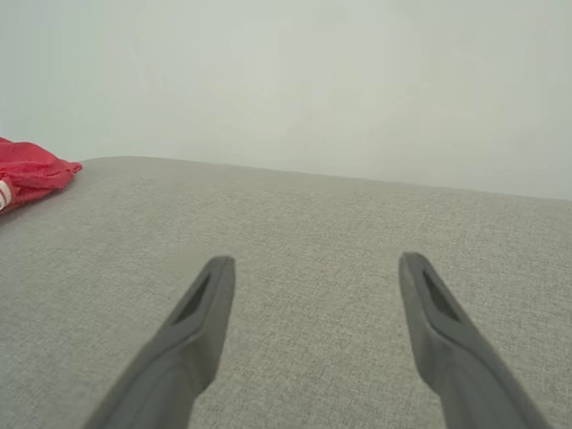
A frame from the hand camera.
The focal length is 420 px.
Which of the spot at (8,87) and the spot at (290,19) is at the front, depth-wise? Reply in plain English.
The spot at (290,19) is the nearer one.
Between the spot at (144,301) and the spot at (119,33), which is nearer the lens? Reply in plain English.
I'd say the spot at (144,301).
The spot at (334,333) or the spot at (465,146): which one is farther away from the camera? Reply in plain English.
The spot at (465,146) sits farther back.
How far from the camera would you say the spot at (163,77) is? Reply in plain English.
It's about 71.8cm away.
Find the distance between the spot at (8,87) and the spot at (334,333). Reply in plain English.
Close to 102.1cm.
